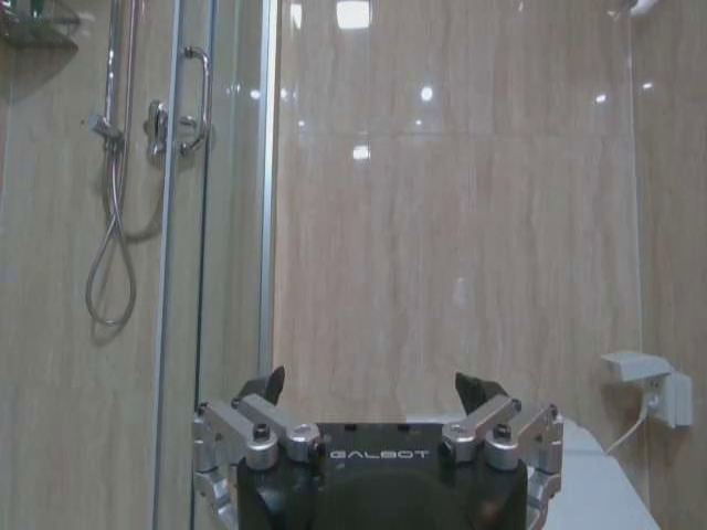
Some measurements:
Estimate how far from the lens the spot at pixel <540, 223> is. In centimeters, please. approx. 105.5 centimeters
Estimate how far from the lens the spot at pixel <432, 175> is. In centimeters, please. approx. 107.6 centimeters
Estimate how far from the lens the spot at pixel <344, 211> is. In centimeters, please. approx. 107.6 centimeters
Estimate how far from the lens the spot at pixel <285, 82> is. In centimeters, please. approx. 111.2 centimeters
